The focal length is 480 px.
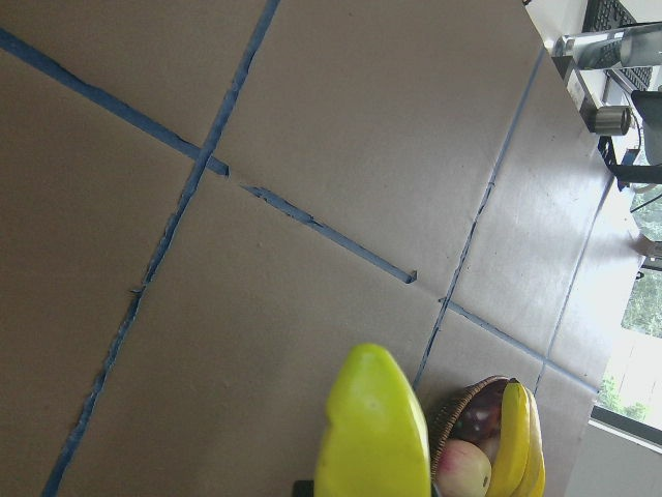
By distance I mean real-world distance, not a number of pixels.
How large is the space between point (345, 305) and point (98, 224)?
26.4 cm

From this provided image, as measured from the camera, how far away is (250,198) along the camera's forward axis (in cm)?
40.5

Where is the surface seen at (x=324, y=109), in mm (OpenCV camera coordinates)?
(-7, -130, 441)

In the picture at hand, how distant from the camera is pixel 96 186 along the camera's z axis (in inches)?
12.65

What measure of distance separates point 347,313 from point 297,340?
6.9 centimetres

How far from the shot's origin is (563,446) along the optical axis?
1.081 meters

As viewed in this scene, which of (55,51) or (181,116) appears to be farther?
(181,116)

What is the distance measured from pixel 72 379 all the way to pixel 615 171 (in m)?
1.149

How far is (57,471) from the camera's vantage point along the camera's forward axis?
0.336 meters

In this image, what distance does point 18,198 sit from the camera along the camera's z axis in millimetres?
292

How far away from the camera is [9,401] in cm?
30.9

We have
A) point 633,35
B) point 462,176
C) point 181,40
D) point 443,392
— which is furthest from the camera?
point 633,35

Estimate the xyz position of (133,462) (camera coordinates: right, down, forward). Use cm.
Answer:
(-15.5, 16.5, 37.6)

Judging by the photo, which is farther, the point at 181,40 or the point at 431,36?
the point at 431,36

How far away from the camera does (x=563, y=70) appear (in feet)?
2.736

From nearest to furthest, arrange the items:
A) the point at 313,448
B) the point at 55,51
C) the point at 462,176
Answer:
the point at 55,51 < the point at 313,448 < the point at 462,176

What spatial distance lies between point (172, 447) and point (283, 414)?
4.56 inches

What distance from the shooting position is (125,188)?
0.334 metres

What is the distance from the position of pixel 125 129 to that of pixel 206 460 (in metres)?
0.284

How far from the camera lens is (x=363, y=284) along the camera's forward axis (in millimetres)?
523

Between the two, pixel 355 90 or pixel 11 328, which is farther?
pixel 355 90

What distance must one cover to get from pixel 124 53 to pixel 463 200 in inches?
17.35

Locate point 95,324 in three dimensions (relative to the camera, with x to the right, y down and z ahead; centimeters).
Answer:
(-16.5, 5.1, 33.7)
